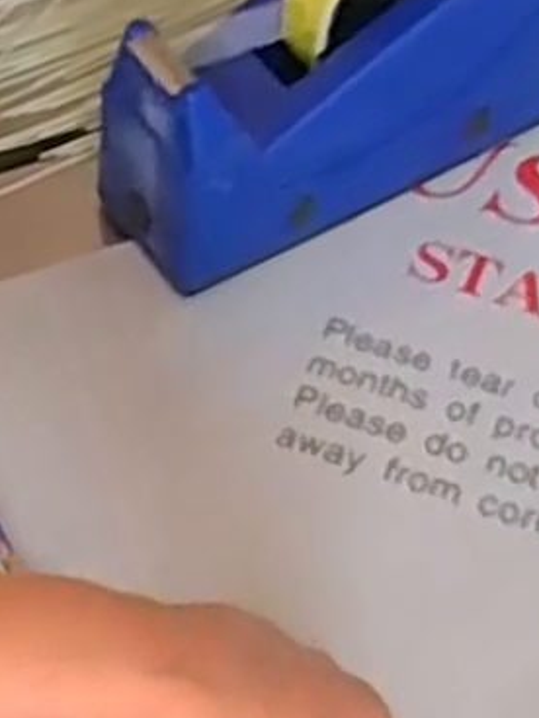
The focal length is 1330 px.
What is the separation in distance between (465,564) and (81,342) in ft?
0.572

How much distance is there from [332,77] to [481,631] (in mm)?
215

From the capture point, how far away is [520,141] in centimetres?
61.9

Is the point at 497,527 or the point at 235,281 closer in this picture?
the point at 497,527

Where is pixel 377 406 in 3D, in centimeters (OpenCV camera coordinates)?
(4.2, 1.9, 52.9)

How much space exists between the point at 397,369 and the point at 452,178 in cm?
10.3

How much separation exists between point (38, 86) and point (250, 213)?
0.139m

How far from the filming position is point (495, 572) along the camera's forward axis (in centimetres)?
49.0

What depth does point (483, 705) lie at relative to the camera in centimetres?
45.9

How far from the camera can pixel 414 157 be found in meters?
0.585

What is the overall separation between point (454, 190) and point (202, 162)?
0.137m

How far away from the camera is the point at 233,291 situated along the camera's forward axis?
0.554 metres

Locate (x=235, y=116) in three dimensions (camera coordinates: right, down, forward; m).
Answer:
(-0.013, -0.088, 0.506)

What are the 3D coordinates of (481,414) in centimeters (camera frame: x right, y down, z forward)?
(8.2, 2.3, 53.2)

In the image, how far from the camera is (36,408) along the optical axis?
20.17 inches

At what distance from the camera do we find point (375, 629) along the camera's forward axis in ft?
1.562

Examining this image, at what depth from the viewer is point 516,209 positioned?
1.960 feet

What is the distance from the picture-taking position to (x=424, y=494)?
20.05 inches

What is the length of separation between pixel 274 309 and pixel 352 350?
0.121 ft
